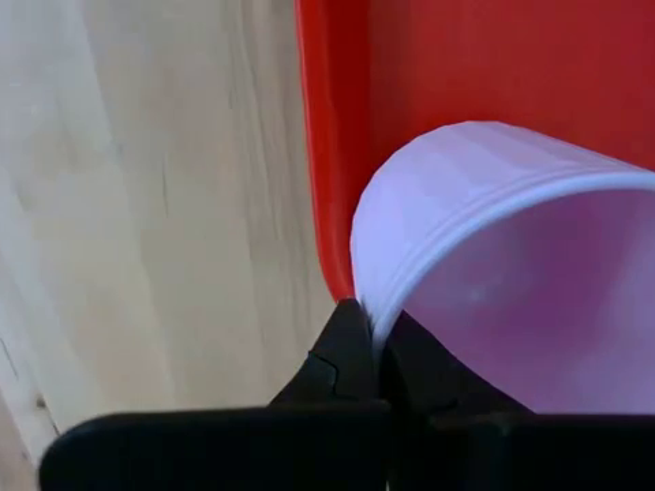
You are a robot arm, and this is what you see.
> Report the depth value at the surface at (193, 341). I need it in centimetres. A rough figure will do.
Depth: 20cm.
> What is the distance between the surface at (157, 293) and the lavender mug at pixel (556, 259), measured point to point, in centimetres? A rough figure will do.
It comes to 16cm.
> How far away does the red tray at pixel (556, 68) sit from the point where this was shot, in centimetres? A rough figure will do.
15cm.
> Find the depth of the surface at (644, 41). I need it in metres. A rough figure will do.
Its depth is about 0.15m.
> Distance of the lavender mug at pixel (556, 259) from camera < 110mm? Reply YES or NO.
NO
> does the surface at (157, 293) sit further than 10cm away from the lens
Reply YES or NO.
YES
